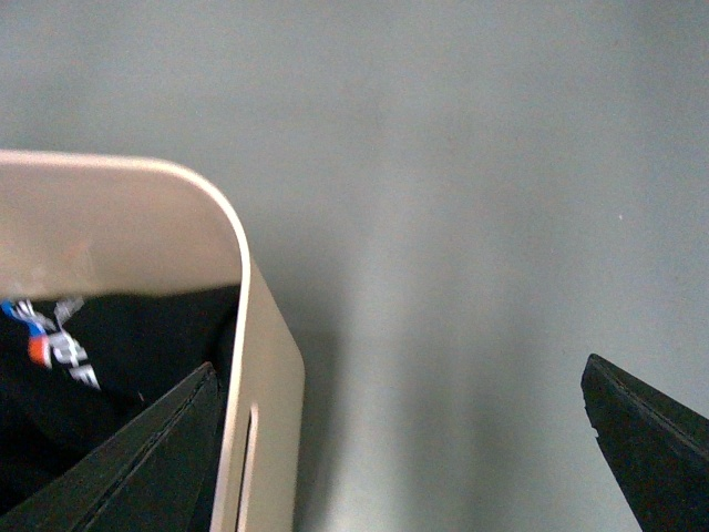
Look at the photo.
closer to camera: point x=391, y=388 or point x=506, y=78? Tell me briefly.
Pretty sure it's point x=391, y=388.
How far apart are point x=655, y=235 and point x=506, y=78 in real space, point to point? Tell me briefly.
approx 22.0 cm
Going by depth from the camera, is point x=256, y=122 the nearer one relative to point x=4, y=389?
no
